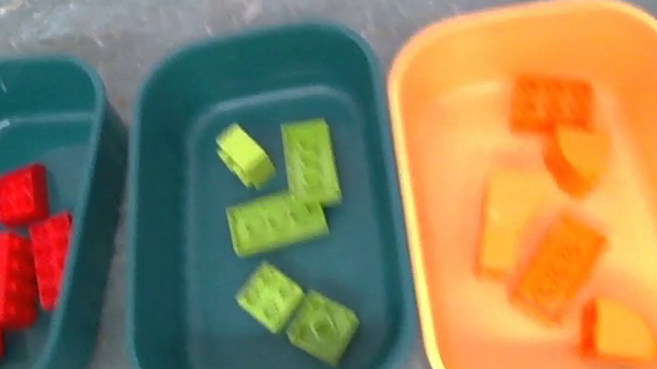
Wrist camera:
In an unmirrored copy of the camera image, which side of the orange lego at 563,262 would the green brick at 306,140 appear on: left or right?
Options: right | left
left

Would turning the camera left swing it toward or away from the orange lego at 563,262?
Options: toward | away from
away from

